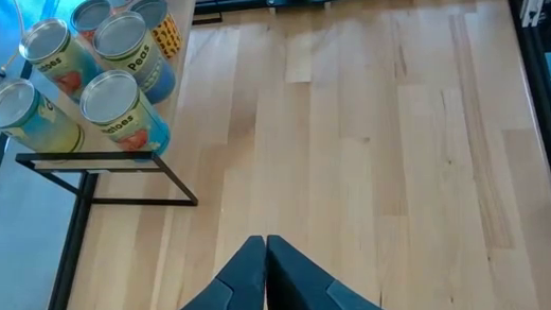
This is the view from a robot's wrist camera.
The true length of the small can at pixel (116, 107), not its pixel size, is 11.4 cm.
